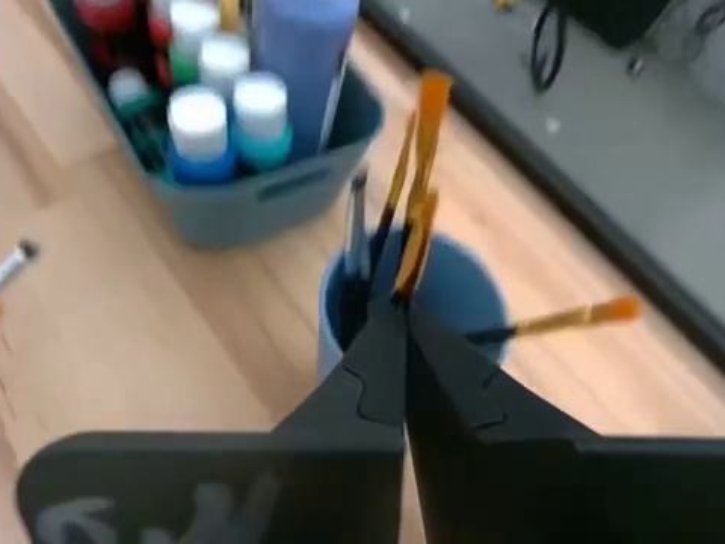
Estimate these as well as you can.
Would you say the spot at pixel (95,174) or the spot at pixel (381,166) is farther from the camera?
spot at pixel (381,166)
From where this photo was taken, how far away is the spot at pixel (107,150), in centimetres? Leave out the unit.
33.4
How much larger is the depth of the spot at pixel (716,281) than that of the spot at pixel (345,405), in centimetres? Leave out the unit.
155.5
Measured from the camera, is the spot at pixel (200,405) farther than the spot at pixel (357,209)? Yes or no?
Yes
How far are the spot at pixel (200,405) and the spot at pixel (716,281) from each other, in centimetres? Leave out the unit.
185.6
